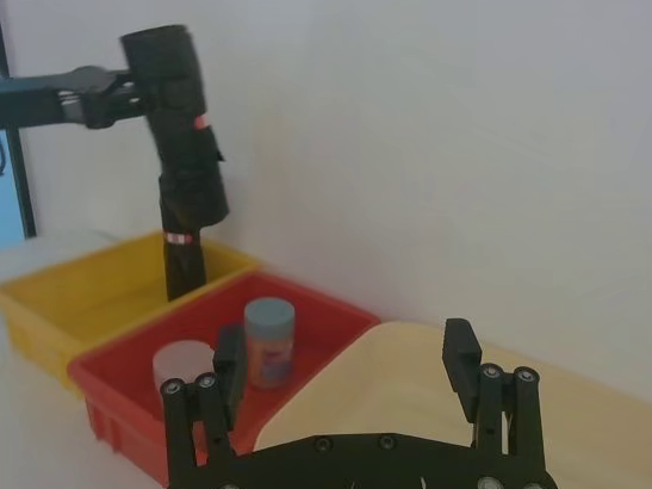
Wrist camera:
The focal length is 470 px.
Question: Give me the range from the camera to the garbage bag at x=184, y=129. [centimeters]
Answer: Roughly 40.3 cm.

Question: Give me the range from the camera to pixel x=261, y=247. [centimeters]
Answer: Roughly 58.3 cm.

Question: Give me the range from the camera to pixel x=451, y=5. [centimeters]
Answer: Roughly 37.5 cm.

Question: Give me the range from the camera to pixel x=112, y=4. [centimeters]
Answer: Roughly 61.6 cm.

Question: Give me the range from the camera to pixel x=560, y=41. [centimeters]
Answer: Roughly 33.5 cm.

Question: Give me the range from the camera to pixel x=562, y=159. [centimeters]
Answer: Roughly 36.1 cm.

